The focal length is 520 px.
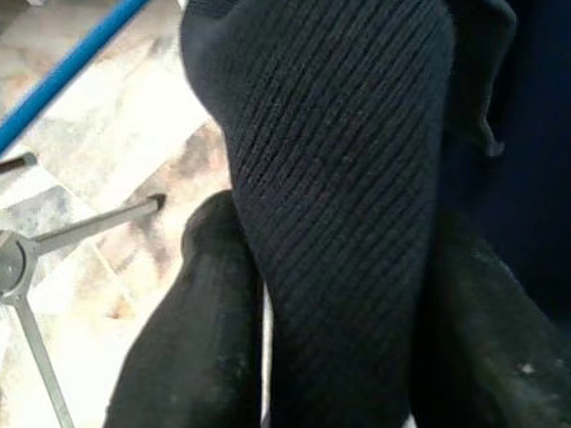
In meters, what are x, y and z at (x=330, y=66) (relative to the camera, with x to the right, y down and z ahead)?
(0.005, -0.017, 0.059)

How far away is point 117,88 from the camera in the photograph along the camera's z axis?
1.042m

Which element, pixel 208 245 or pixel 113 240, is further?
pixel 113 240

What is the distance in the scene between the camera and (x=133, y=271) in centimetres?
86.4

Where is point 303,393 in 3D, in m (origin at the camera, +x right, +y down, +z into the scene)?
(0.002, 0.022, 0.064)

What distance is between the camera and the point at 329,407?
0.206ft

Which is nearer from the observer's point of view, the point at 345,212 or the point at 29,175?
the point at 345,212

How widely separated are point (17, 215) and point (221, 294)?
1006mm

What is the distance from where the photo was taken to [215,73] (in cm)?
6.8

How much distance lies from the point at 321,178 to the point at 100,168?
0.971m

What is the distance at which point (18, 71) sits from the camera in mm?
1103

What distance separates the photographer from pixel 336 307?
0.202ft

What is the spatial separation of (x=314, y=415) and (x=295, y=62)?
0.141 ft

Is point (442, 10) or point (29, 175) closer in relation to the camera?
point (442, 10)

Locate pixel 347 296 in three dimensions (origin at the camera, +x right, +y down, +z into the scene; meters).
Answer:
(0.007, 0.010, 0.061)

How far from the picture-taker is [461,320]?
6.0cm

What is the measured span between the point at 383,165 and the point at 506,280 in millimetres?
21

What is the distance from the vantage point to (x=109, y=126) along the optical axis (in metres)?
1.001

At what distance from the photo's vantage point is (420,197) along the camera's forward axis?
0.201 feet

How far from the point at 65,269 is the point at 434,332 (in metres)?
0.915
